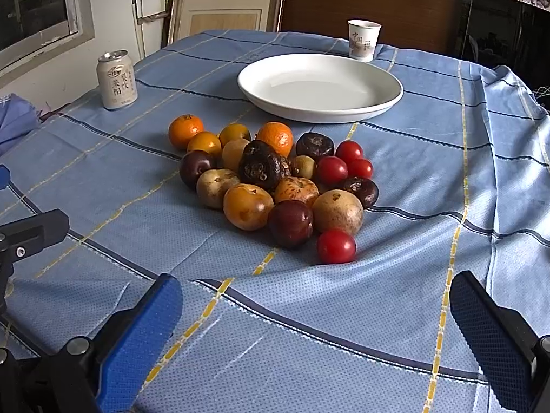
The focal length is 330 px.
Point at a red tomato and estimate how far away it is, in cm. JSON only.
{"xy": [335, 246], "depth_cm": 25.6}
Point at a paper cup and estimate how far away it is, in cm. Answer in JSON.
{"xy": [362, 31], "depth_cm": 65.8}
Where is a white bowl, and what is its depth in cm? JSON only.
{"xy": [299, 87], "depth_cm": 54.8}
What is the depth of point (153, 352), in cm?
8.0
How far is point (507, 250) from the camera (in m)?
0.28
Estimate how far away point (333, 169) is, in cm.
34.3
